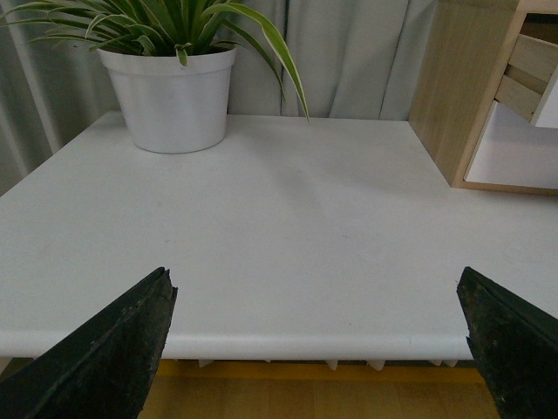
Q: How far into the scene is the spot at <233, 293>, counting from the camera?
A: Approximately 28.7 cm.
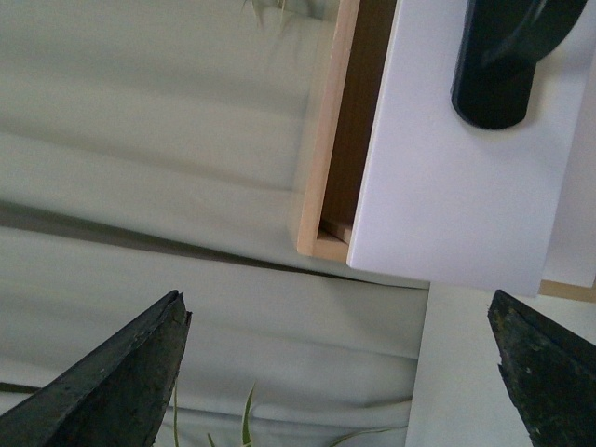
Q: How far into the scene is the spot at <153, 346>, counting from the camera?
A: Approximately 8.0 cm.
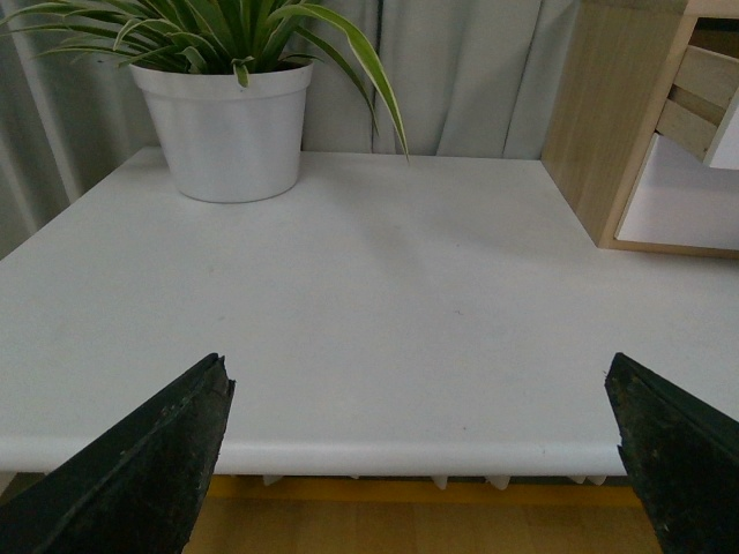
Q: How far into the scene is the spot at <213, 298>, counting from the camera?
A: Approximately 35.9 cm.
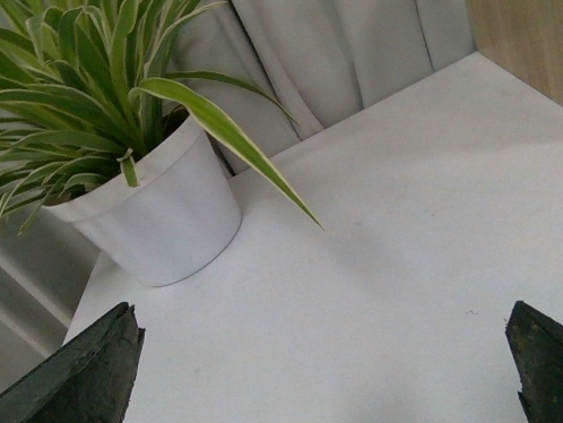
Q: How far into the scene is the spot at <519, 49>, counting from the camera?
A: Approximately 44.0 cm.
